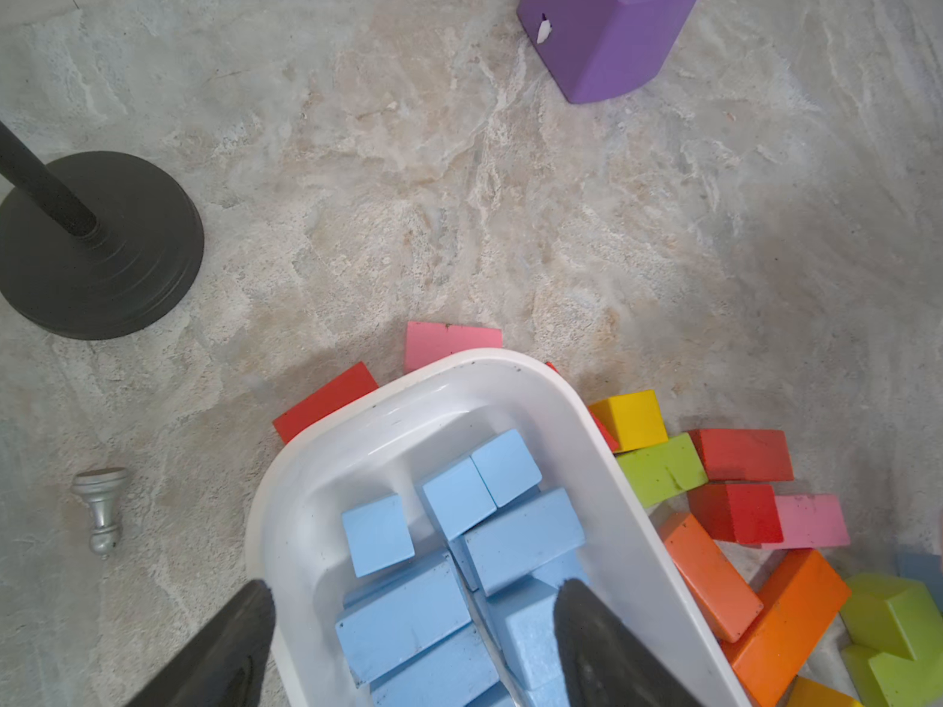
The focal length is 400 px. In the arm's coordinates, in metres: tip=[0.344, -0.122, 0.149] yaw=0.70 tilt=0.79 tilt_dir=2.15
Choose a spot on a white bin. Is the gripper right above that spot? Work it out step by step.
White bin: at (391, 438)
Where the gripper would land: (392, 547)
Error right in the image: about 0.001 m
Error up in the image: about 0.052 m
Image right, in the arm's axes = (cos(yaw), sin(yaw)) = (cos(0.70), sin(0.70)) = (0.765, 0.644)
Image up, in the arm's axes = (-sin(yaw), cos(yaw)) = (-0.644, 0.765)
Move = error right * image right + error up * image up = 0.001 * (0.765, 0.644) + 0.052 * (-0.644, 0.765) = (-0.033, 0.040) m
Target = tip + move = (0.344, -0.122) + (-0.033, 0.040) = (0.311, -0.082) m
Distance to move = sqrt((-0.033)^2 + 0.040^2) = 0.052 m
Lined up (within 0.02 m)? 0.052 >= 0.02, so no
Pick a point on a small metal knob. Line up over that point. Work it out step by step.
Small metal knob: at (99, 486)
Where the gripper would land: (392, 547)
Error right in the image: about -0.141 m
Error up in the image: about 0.026 m
Image right, in the arm's axes = (cos(yaw), sin(yaw)) = (cos(0.70), sin(0.70)) = (0.765, 0.644)
Image up, in the arm's axes = (-sin(yaw), cos(yaw)) = (-0.644, 0.765)
Move = error right * image right + error up * image up = -0.141 * (0.765, 0.644) + 0.026 * (-0.644, 0.765) = (-0.125, -0.071) m
Target = tip + move = (0.344, -0.122) + (-0.125, -0.071) = (0.219, -0.193) m
Distance to move = sqrt((-0.125)^2 + (-0.071)^2) = 0.144 m
Lined up before the move (within 0.02 m)? 0.144 >= 0.02, so no
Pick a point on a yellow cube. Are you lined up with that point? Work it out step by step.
Yellow cube: at (627, 413)
Where the gripper would land: (392, 547)
Error right in the image: about 0.135 m
Error up in the image: about 0.064 m
Image right, in the arm's axes = (cos(yaw), sin(yaw)) = (cos(0.70), sin(0.70)) = (0.765, 0.644)
Image up, in the arm's axes = (-sin(yaw), cos(yaw)) = (-0.644, 0.765)
Move = error right * image right + error up * image up = 0.135 * (0.765, 0.644) + 0.064 * (-0.644, 0.765) = (0.062, 0.136) m
Target = tip + move = (0.344, -0.122) + (0.062, 0.136) = (0.406, 0.014) m
Distance to move = sqrt(0.062^2 + 0.136^2) = 0.149 m
Lined up (within 0.02 m)? 0.149 >= 0.02, so no
